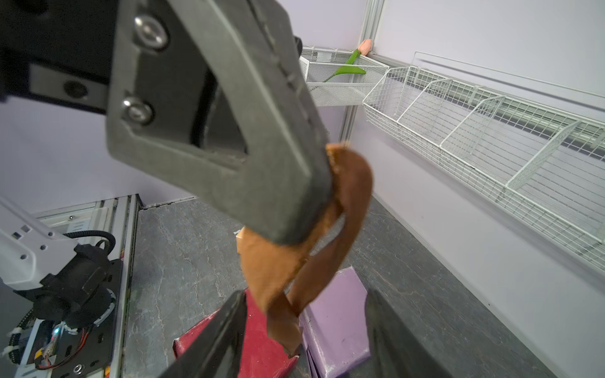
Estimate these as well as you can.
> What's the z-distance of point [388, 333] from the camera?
roughly 71 mm
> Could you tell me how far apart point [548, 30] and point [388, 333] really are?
roughly 572 mm
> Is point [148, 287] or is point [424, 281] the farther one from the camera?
point [424, 281]
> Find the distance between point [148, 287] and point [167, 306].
roughly 63 mm
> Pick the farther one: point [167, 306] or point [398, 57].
point [398, 57]
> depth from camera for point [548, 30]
roughly 364 mm
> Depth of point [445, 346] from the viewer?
roughly 428 mm
